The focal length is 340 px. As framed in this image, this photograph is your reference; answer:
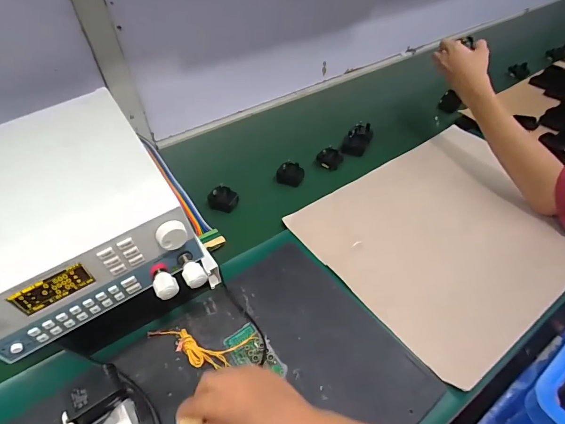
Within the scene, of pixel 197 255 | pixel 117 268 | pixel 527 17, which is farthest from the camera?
pixel 527 17

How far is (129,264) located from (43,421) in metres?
0.230

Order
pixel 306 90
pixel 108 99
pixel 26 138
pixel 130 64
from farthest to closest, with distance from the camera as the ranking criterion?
pixel 306 90 → pixel 130 64 → pixel 108 99 → pixel 26 138

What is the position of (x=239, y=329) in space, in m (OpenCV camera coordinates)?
(-0.057, 0.157, 0.458)

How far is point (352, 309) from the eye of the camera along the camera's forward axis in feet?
1.561

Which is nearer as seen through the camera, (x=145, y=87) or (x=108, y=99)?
(x=108, y=99)

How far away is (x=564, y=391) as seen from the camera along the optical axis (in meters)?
0.461

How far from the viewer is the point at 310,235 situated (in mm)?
596

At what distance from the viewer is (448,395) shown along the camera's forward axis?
40.1cm

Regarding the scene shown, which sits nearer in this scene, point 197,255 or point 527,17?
point 197,255

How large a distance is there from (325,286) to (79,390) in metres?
0.315

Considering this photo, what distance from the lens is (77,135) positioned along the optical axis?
489 mm

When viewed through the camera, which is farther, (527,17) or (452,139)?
(527,17)

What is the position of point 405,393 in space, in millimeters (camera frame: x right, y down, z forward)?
(144, 212, 400)

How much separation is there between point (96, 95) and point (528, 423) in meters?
0.712

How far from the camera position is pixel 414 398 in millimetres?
395

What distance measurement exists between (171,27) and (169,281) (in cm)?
59.9

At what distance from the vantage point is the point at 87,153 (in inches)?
18.17

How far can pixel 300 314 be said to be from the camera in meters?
0.470

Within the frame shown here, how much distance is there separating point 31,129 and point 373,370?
1.890ft

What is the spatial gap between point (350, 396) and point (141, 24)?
2.420ft

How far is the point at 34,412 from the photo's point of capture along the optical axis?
39.8 centimetres

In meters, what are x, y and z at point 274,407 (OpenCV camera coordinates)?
(-0.006, 0.156, 0.273)
